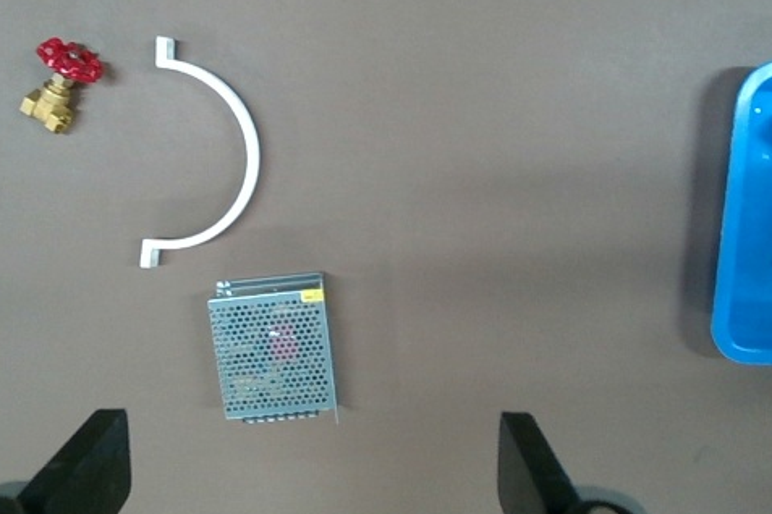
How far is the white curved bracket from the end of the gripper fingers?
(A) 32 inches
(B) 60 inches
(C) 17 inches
(C)
